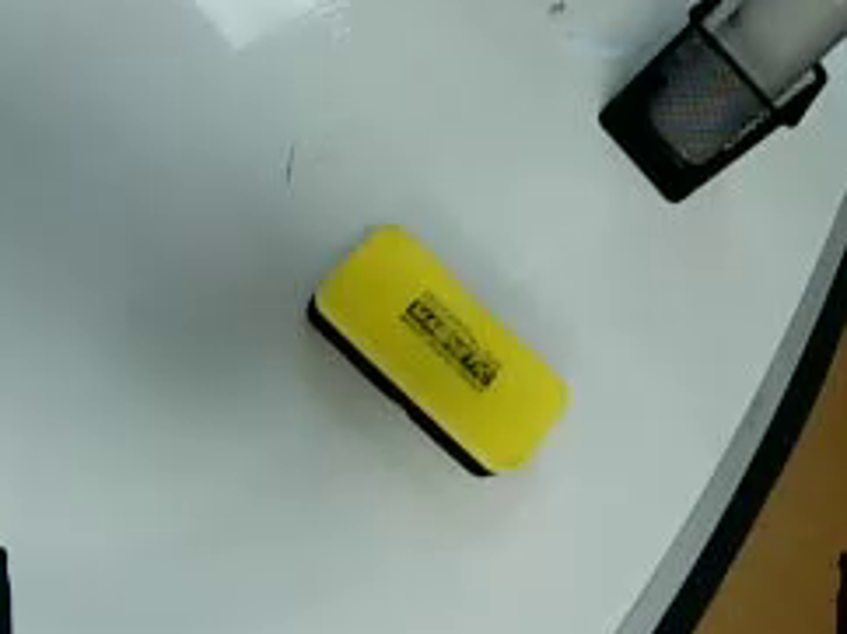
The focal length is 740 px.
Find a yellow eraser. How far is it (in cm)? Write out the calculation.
Position in the image: (393, 309)
Endpoints: (343, 261), (536, 443)
Size in pixels = √((536 - 343)² + (443 - 261)²) = 265 px
Physical size ≈ 10.9 cm
Distance from the camera = focal length · physical size / size in pixels = 740 · 10.9 / 265 = 30.4 cm
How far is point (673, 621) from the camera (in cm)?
30.9
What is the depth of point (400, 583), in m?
0.274
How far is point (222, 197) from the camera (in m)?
0.317
